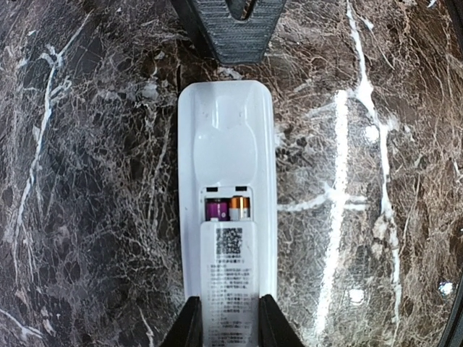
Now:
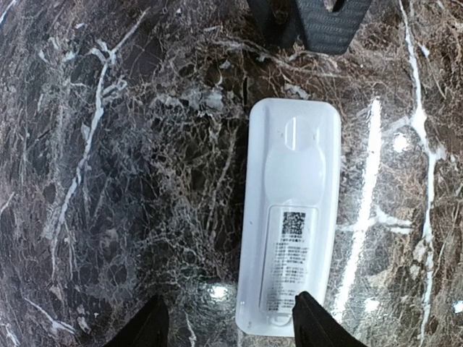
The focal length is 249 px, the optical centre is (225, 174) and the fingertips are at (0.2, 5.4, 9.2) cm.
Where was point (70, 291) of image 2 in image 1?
[33, 294]
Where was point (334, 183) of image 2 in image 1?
[269, 160]
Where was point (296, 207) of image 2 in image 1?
[229, 187]
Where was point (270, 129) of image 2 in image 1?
[195, 112]
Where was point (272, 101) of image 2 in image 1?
[198, 85]
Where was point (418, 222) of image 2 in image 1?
[374, 197]
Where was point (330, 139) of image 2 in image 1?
[259, 115]
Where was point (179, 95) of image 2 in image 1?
[118, 89]
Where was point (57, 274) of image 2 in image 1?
[20, 277]
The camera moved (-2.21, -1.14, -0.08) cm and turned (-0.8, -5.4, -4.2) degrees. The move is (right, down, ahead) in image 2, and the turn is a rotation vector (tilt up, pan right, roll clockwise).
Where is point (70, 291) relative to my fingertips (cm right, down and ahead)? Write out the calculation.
Same point in image 1: (33, 294)
Lens distortion: too large to triangulate
Depth by eye ≈ 15.9 cm
Right of the camera ≈ -12.6 cm
Down from the camera ≈ 9.5 cm
Offset = (right, down, depth) - fingertips = (-12.6, 9.5, 15.9) - (0.2, 5.4, 9.2) = (-12.8, 4.1, 6.7) cm
Is that point where the fingertips would close? no
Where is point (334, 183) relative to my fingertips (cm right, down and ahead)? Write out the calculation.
Same point in image 1: (269, 160)
Lens distortion: too large to triangulate
Depth by eye ≈ 11.5 cm
Right of the camera ≈ 5.4 cm
Down from the camera ≈ 0.5 cm
Offset = (right, down, depth) - fingertips = (5.4, 0.5, 11.5) - (0.2, 5.4, 9.2) = (5.2, -4.9, 2.3) cm
Is that point where the fingertips would close? no
